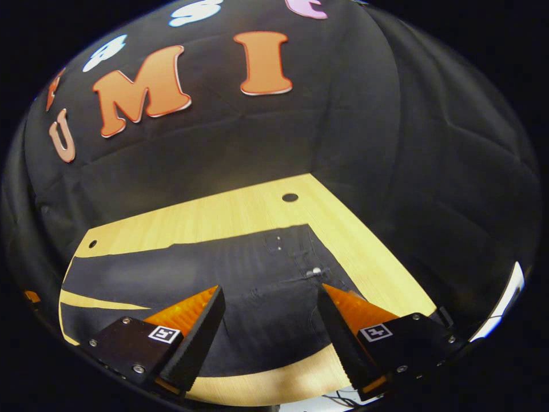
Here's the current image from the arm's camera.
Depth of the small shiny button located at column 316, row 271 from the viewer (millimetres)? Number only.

345

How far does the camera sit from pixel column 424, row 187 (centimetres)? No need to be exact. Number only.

55

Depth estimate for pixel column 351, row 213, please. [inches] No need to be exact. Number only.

20

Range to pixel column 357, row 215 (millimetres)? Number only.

847

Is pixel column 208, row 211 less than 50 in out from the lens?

Yes

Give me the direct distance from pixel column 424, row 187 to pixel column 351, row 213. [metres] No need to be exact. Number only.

0.39

